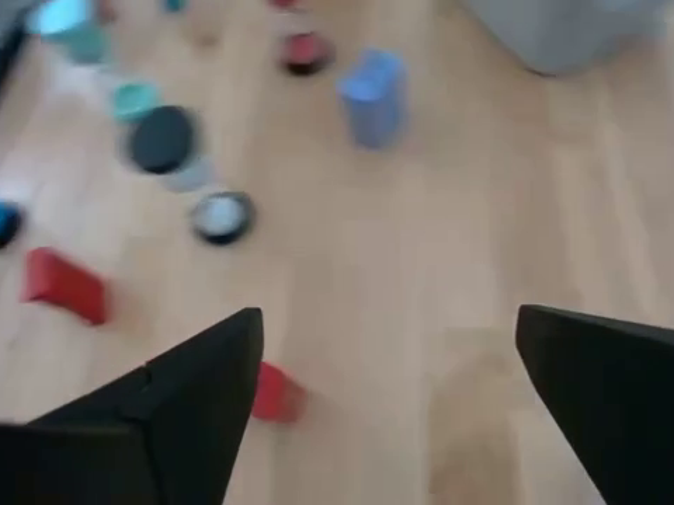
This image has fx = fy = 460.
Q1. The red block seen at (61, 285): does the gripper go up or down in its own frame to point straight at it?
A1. down

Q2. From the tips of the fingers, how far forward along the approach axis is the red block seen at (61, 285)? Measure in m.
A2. 0.168m

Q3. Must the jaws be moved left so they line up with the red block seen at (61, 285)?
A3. yes

